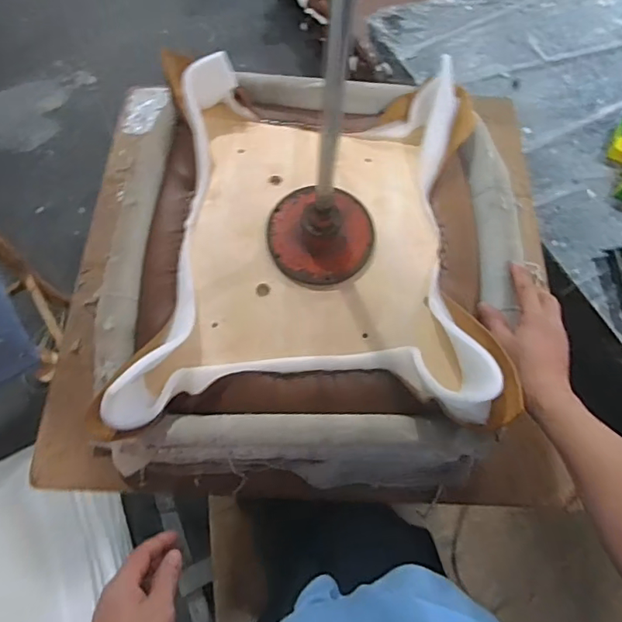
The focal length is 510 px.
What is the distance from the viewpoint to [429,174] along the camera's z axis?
71.2 centimetres

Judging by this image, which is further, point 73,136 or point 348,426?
point 73,136

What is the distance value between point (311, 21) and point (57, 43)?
114.0cm

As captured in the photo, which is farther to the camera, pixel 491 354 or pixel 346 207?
pixel 346 207

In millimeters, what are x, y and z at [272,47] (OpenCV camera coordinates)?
(-173, -1195, 2182)

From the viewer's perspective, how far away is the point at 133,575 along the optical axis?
0.54 metres

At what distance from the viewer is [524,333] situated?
1.937 ft

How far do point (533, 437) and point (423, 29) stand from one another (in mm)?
1090

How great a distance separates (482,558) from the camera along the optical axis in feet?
4.46

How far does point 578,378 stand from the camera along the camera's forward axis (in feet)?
4.09

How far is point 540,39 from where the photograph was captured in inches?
49.93

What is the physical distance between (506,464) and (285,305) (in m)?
0.33

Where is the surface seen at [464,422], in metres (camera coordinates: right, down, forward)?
(0.165, 0.115, 0.573)

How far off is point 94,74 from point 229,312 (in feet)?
6.57

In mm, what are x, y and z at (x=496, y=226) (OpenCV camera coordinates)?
(255, -120, 695)

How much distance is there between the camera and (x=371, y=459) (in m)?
0.63

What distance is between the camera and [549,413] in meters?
0.55

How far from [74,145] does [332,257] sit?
73.77 inches

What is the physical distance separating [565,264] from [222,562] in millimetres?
1042

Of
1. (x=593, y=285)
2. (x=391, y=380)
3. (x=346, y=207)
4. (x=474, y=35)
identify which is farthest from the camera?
(x=474, y=35)

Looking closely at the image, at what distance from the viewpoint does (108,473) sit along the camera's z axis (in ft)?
2.17

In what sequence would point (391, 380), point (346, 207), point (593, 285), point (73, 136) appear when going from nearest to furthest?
point (391, 380) → point (346, 207) → point (593, 285) → point (73, 136)
